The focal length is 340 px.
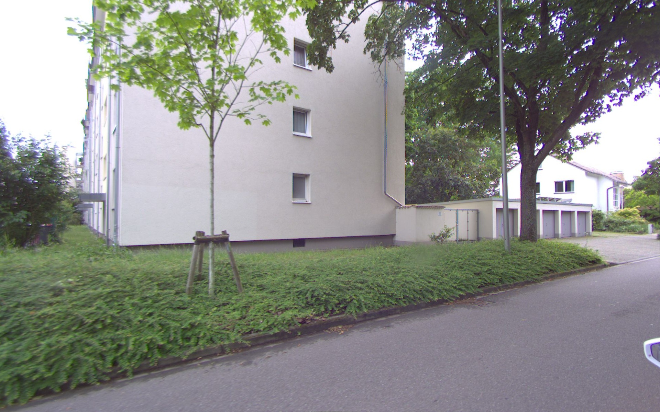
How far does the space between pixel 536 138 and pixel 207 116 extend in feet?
42.0

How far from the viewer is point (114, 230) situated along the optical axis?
10.6 metres

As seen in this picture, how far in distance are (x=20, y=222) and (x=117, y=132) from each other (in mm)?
3832

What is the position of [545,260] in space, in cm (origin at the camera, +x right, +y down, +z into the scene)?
(568, 132, 902)

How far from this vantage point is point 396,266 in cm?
692

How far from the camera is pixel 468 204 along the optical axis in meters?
20.4

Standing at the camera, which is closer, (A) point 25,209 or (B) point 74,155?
(A) point 25,209

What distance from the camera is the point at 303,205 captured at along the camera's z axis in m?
14.2

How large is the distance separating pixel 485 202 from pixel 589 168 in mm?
29230

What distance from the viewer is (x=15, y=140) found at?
1018cm

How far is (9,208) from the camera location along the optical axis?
32.8 feet

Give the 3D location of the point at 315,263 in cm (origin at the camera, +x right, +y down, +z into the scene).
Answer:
(-31, 101, 639)

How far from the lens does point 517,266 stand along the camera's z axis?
8415 mm

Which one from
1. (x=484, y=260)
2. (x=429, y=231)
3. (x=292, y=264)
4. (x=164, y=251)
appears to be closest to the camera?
(x=292, y=264)

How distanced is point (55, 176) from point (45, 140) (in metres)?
1.51

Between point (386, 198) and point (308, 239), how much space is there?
194 inches

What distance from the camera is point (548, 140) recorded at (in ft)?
37.0

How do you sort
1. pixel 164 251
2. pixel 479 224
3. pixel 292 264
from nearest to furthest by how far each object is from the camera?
pixel 292 264, pixel 164 251, pixel 479 224

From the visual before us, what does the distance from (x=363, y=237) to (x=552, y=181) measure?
33.9 meters

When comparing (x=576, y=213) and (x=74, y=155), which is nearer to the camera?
(x=576, y=213)

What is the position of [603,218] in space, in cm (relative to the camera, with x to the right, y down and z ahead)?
(2893, 102, 3611)

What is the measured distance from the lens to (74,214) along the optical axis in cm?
3942

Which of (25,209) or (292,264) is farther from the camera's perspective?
(25,209)
